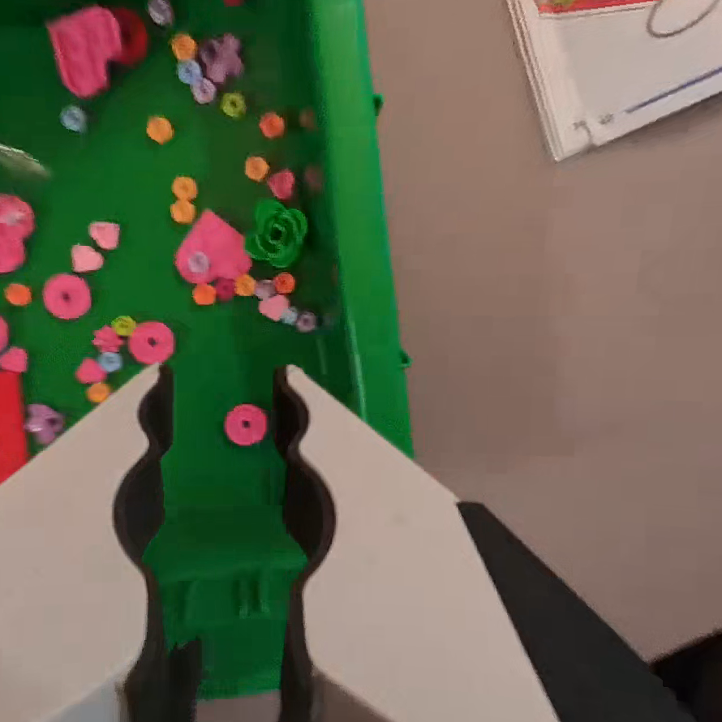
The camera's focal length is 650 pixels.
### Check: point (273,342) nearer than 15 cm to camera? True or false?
false

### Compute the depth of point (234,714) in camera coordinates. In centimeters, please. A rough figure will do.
27 cm

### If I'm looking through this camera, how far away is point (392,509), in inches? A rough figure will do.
4 in

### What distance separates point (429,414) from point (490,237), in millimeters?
68 mm

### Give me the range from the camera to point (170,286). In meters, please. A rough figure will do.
0.24 m

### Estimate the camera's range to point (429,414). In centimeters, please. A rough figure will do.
26 cm

